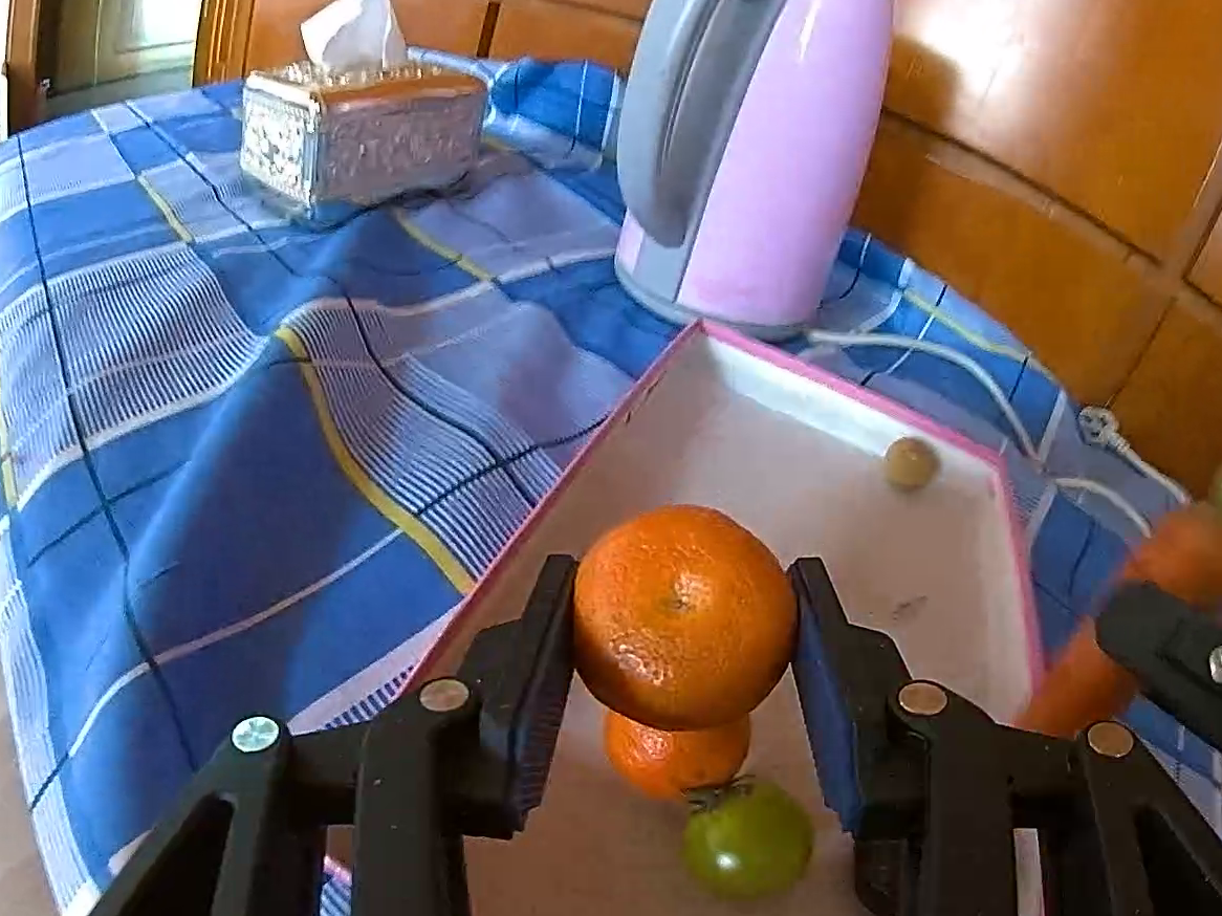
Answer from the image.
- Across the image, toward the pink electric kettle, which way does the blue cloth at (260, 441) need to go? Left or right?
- right
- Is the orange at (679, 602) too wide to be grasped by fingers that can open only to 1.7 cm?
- yes
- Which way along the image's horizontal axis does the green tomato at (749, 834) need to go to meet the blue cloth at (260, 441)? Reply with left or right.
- left
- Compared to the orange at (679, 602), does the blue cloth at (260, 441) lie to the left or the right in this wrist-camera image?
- left
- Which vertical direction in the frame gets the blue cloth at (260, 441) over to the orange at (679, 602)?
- down
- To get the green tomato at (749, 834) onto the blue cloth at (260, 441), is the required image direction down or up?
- up
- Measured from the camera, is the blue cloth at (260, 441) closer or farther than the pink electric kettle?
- closer
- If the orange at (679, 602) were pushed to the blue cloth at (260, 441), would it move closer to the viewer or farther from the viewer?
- farther
